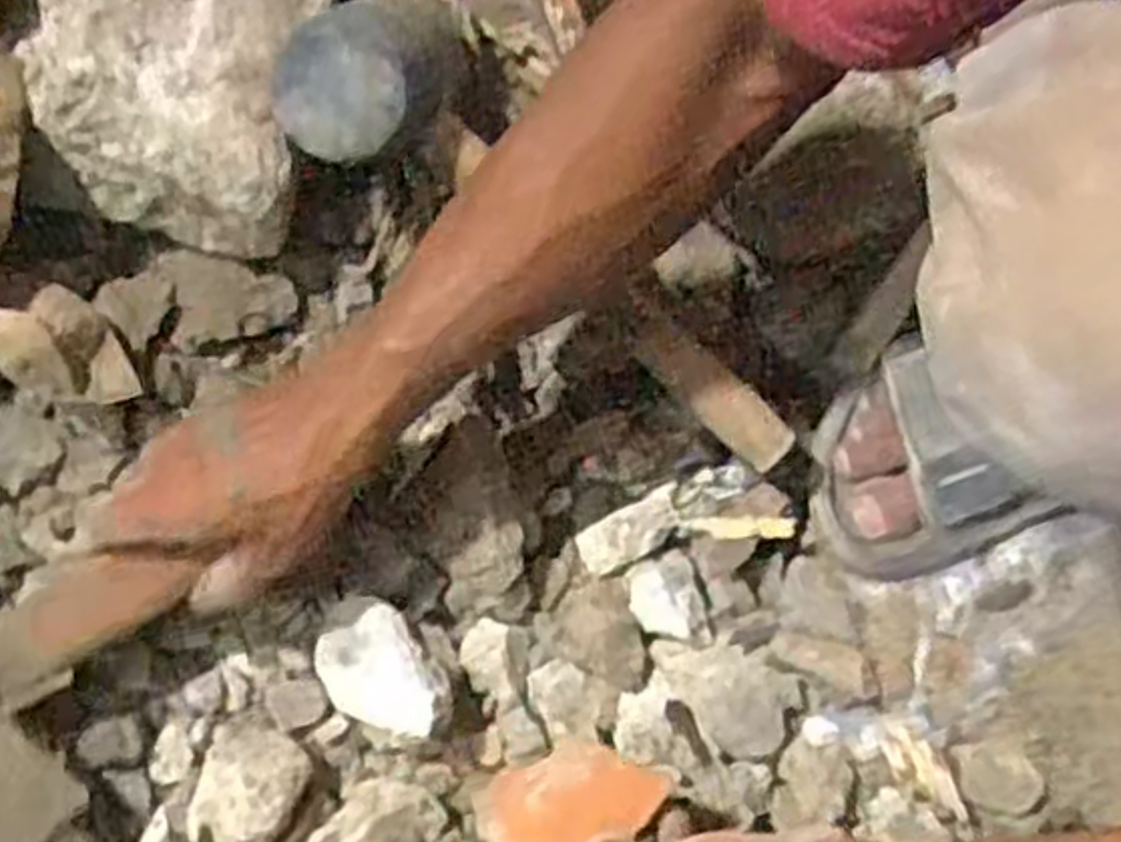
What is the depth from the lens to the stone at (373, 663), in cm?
58.5
